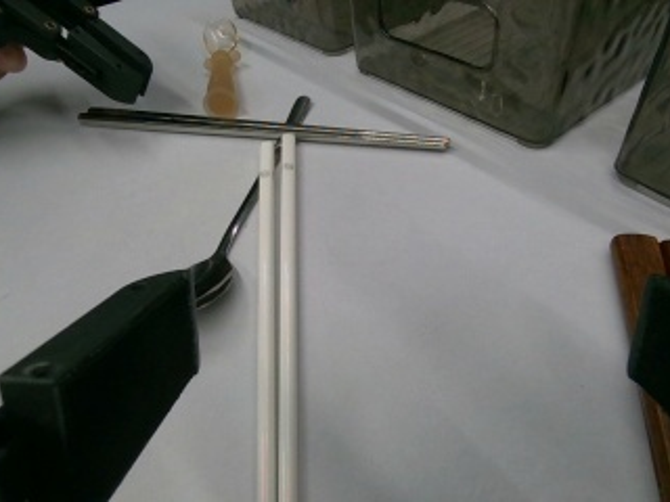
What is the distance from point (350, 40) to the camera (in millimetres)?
331

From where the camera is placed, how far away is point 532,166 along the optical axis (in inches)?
8.41

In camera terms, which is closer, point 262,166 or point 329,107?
point 262,166

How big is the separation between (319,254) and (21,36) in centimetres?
20.2

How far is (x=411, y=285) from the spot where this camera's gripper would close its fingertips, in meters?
0.067

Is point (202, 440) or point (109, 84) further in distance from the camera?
point (109, 84)

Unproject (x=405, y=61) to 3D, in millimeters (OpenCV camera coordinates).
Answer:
(41, -111, 263)

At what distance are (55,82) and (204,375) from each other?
322 millimetres

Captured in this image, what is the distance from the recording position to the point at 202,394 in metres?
0.160

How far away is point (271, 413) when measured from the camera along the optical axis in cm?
15.0

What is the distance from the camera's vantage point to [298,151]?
0.254m

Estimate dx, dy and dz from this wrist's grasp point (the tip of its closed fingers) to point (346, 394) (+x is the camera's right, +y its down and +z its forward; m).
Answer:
(-0.013, 0.041, 0.039)

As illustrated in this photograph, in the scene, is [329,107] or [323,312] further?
[329,107]

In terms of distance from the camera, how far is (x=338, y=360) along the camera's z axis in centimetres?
15.9

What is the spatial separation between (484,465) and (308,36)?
0.313 metres

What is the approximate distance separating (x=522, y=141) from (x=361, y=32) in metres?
0.127

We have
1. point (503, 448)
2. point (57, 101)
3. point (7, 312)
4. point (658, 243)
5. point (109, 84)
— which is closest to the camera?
point (503, 448)

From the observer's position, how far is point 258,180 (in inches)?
9.41

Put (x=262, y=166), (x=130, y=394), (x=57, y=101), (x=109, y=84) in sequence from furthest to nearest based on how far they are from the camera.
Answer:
(x=57, y=101) > (x=109, y=84) > (x=262, y=166) > (x=130, y=394)

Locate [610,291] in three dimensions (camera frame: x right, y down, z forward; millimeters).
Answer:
(101, 15, 159)

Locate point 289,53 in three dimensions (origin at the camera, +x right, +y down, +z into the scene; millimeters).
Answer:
(-33, -149, 346)

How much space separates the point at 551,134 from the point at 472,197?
56 mm

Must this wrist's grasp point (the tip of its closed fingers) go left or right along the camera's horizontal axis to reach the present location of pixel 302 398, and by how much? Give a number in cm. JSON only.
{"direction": "left", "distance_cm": 2.7}

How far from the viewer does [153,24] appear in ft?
1.432

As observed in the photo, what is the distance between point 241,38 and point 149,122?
0.133m

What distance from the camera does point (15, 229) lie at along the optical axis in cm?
24.4

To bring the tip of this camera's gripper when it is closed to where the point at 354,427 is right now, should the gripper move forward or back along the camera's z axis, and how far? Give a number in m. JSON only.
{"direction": "forward", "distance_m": 0.030}
